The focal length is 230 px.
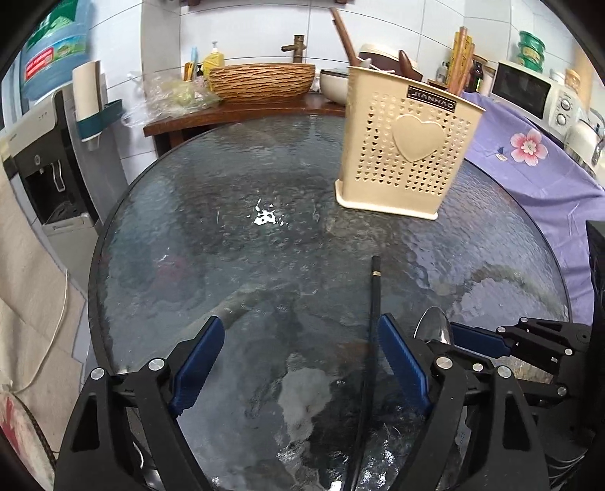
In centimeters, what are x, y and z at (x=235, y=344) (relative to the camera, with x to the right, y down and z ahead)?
(-4.6, 6.3, 14.9)

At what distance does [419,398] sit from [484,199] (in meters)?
0.439

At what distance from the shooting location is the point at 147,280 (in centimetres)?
17.6

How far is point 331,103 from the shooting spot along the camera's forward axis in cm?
70.4

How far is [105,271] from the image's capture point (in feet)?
0.578

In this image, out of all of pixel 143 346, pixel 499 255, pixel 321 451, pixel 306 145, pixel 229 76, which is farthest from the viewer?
pixel 229 76

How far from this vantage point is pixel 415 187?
23.1cm

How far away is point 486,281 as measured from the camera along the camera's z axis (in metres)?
0.198

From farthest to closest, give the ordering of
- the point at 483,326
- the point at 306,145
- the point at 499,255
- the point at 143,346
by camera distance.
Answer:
the point at 306,145 → the point at 499,255 → the point at 483,326 → the point at 143,346

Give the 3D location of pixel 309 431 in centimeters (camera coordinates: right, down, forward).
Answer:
(0.5, 10.9, 11.2)

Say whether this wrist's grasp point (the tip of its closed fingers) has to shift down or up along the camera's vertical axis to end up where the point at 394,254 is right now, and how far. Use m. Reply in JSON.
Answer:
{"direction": "up", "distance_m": 0.034}

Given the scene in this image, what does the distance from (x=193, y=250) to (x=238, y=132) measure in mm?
350

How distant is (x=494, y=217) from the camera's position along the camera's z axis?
11.52 inches

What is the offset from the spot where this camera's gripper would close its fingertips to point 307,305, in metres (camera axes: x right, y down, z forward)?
(0.004, 0.005, 0.044)

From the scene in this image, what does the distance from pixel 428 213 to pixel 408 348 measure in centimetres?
22.2

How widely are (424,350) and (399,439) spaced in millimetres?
83

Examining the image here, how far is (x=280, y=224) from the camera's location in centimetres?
23.7

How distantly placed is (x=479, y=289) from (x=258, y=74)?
0.740 metres

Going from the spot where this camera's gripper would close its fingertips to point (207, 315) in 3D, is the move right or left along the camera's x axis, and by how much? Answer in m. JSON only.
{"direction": "left", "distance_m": 0.072}

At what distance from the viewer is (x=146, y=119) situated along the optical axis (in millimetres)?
535

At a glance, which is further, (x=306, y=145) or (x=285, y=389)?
(x=306, y=145)

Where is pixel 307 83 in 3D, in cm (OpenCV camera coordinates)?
(1.7, -58.7, 63.9)

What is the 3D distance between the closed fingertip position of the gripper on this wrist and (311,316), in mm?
41

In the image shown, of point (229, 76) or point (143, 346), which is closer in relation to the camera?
point (143, 346)

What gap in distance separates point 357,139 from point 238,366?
0.217 metres

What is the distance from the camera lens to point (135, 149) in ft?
2.062

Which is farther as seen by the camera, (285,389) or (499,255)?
(499,255)
